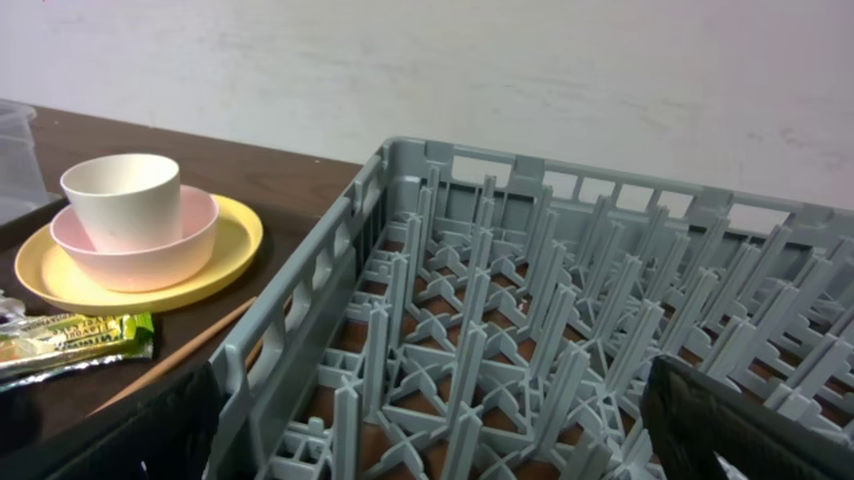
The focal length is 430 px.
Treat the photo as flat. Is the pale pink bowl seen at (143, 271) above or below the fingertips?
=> In the photo, the pale pink bowl seen at (143, 271) is above the fingertips.
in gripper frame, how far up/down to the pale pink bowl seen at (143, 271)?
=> Go 0.087 m down.
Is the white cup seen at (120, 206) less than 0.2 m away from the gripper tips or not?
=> nope
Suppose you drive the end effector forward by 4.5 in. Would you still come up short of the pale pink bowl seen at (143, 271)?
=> yep
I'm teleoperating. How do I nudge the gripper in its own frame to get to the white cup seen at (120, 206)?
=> Move the gripper 0.213 m left, 0.033 m down and 0.210 m forward.
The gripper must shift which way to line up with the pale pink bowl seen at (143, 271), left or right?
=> Left, as far as I can tell.
